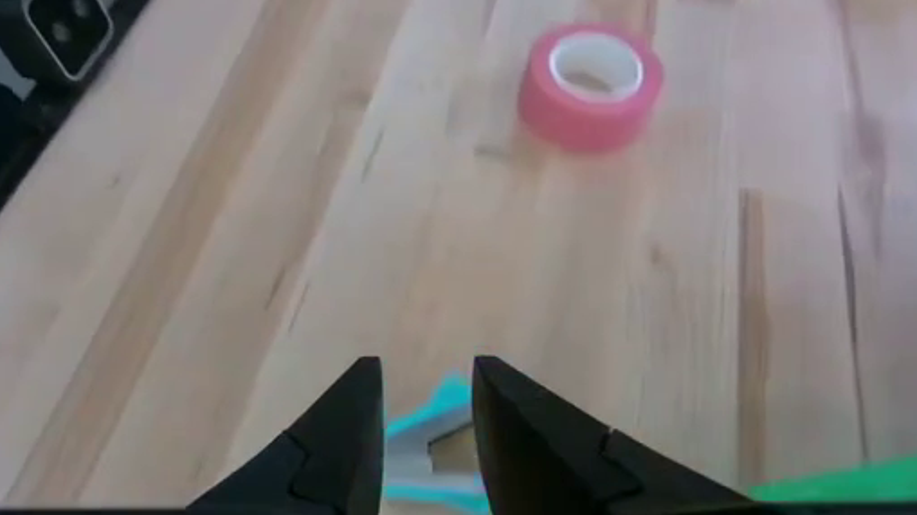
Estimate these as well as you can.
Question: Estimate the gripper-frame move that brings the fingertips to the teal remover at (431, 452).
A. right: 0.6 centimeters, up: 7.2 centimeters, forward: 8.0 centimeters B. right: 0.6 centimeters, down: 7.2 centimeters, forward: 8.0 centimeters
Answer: B.

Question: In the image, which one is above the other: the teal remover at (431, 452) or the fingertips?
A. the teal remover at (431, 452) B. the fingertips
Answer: B.

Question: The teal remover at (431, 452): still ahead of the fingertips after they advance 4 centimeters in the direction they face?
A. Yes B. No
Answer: A.

